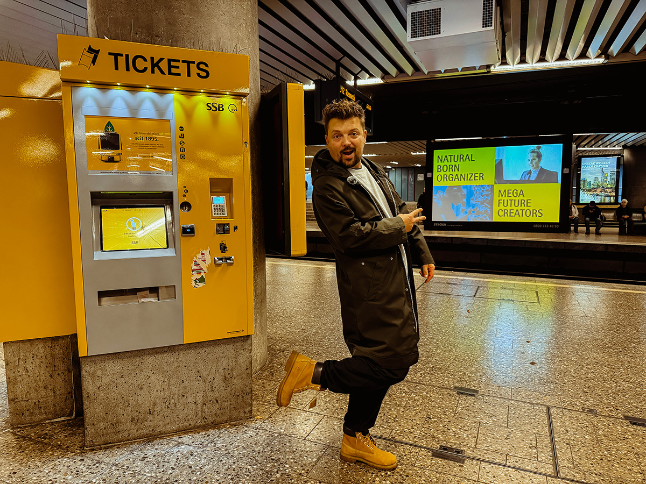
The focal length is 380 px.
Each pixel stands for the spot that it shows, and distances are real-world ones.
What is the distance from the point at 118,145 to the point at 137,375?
1.27 meters

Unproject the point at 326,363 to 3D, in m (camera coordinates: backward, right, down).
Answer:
(-1.86, 0.02, 0.60)

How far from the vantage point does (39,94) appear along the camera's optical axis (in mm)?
2162

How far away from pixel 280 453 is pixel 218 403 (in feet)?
1.71

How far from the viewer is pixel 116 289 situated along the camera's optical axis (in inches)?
81.7

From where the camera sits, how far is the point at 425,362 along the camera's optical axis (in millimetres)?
3209

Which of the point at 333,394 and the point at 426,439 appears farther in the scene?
the point at 333,394

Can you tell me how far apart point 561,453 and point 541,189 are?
9759 millimetres

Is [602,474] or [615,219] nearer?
[602,474]

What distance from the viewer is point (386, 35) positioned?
23.7ft

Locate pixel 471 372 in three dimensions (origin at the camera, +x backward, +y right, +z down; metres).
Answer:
(-3.00, 1.17, 1.03)

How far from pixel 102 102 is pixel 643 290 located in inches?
278

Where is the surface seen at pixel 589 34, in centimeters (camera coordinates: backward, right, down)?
(-721, 503, -392)

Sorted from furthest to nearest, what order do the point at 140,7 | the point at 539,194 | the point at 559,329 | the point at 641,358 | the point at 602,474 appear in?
1. the point at 539,194
2. the point at 559,329
3. the point at 641,358
4. the point at 140,7
5. the point at 602,474

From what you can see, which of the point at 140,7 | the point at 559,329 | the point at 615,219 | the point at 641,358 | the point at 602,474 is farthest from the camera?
the point at 615,219

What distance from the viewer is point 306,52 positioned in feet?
26.8

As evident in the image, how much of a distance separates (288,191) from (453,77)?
8.22 m

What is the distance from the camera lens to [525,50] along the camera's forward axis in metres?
8.23

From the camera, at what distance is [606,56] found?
7.79 metres

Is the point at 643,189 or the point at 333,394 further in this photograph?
the point at 643,189

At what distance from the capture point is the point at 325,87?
6.17 m

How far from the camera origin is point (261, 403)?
255 centimetres

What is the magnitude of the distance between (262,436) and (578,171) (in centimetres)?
2012
